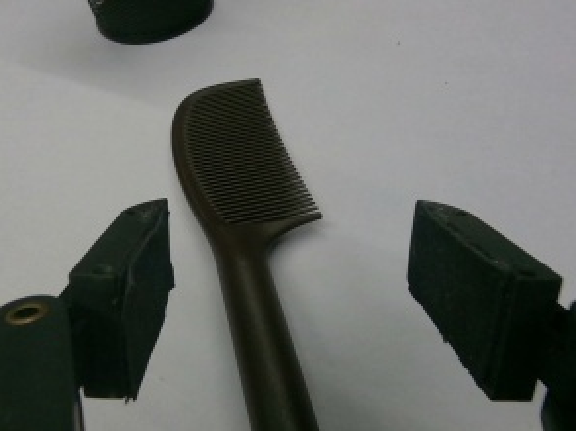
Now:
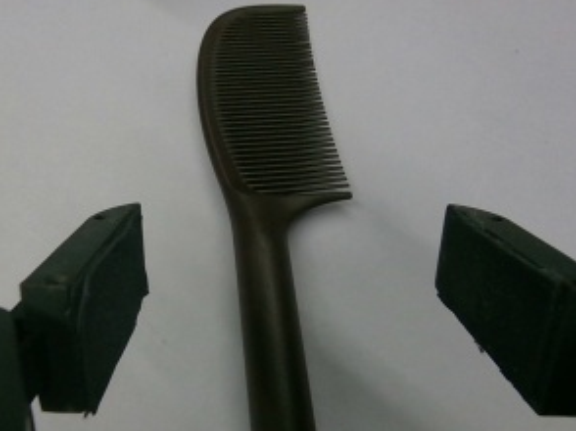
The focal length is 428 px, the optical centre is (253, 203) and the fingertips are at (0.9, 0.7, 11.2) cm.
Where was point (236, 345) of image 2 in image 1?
[231, 371]
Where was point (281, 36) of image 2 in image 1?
[242, 103]
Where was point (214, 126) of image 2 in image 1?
[191, 178]
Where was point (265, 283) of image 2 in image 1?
[249, 295]
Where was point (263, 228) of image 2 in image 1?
[242, 249]
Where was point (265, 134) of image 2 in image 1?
[237, 177]
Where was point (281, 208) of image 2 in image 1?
[258, 234]
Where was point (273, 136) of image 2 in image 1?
[244, 178]
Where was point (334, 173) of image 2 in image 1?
[303, 200]
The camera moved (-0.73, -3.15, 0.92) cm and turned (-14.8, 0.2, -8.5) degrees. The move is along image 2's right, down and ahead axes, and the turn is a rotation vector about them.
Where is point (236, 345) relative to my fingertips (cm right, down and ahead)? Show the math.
Same point in image 1: (231, 371)
Lens distortion: small
Without the rotation = (231, 371) rotated by (14.8, -0.2, 8.5) degrees = (216, 248)
Parallax in y = 248 - 345 = -97 px
Pixels from centre = 248 - 203 = 45 px
Depth = (focal length * move down - pixels from centre * move ahead) / parallax = (428 * (-3.15) - 45 * 0.92) / (-97) = (-1348.2 - 41.4) / (-97) = -1389.6 / (-97) = 14.3 cm
Right of the camera = (x - centre x) * depth / focal length = (236 - 253) * 14.3 / 428 = -0.6 cm
Down from the camera = (y - centre y) * depth / focal length = (345 - 203) * 14.3 / 428 = 4.7 cm
Offset = (right, down, depth) - fingertips = (-0.6, 4.7, 14.3) - (0.9, 0.7, 11.2) = (-1.5, 4.0, 3.1) cm
Would closing now pinch that exact spot? no
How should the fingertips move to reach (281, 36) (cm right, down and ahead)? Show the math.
Same point in image 1: (242, 103)
Lens distortion: small
Without the rotation = (242, 103) rotated by (14.8, -0.2, 8.5) degrees = (265, -24)
Parallax in y = -24 - 36 = -60 px
Pixels from centre = -24 - 203 = -227 px
Depth = (focal length * move down - pixels from centre * move ahead) / parallax = (428 * (-3.15) - (-227) * 0.92) / (-60) = (-1348.2 - (-208.84)) / (-60) = -1139.36 / (-60) = 19.0 cm
Right of the camera = (x - centre x) * depth / focal length = (281 - 253) * 19.0 / 428 = 1.2 cm
Down from the camera = (y - centre y) * depth / focal length = (36 - 203) * 19.0 / 428 = -7.4 cm
Offset = (right, down, depth) - fingertips = (1.2, -7.4, 19.0) - (0.9, 0.7, 11.2) = (0.3, -8.1, 7.8) cm
Would closing now pinch that exact spot? no
